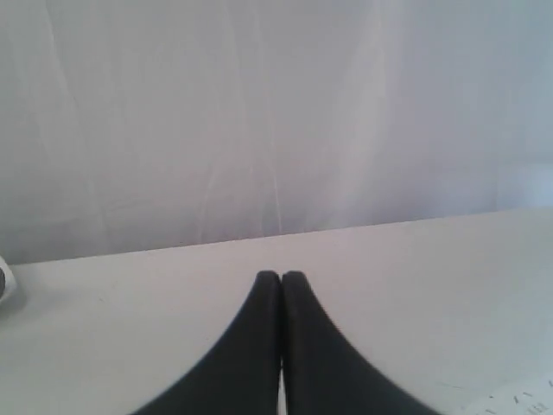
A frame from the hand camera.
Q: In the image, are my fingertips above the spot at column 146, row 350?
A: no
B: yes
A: B: yes
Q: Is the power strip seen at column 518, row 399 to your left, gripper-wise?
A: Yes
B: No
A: B: No
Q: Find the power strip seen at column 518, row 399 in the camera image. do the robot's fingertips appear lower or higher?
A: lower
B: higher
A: B: higher
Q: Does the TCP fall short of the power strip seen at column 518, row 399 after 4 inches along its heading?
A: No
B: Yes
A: B: Yes
